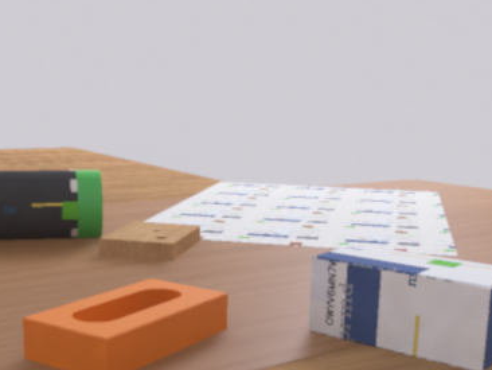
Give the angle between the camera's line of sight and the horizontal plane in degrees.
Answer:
7 degrees.
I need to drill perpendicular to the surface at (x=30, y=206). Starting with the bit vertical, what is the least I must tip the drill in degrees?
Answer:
84 degrees.
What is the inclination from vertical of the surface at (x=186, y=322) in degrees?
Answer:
0 degrees.
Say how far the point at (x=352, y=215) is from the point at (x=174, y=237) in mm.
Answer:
199 mm.
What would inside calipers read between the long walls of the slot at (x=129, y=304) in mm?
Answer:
18 mm.
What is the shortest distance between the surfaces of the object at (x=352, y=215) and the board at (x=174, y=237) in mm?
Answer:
4 mm.
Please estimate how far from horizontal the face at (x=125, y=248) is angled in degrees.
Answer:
89 degrees.
